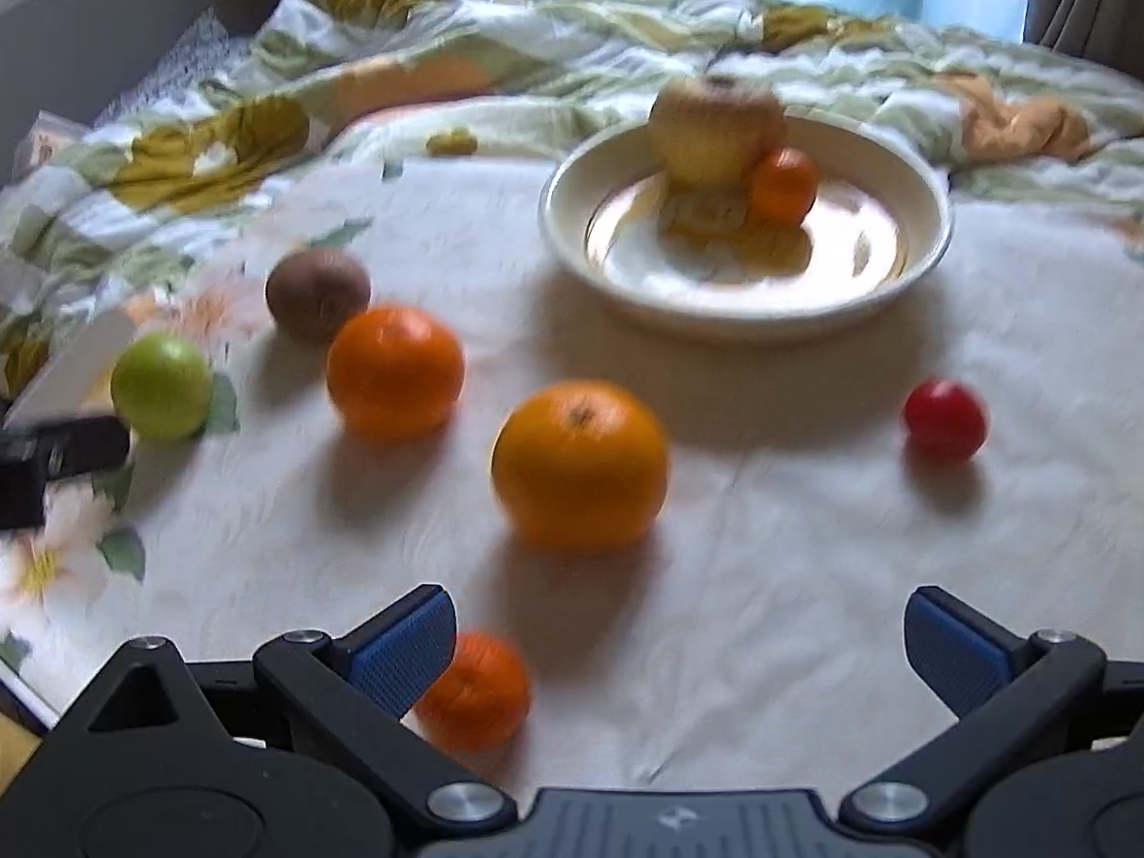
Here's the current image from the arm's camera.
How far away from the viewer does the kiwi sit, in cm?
Around 30.0cm
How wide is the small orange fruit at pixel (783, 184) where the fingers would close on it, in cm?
Around 3.3cm
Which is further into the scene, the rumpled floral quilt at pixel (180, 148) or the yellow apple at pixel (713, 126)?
The rumpled floral quilt
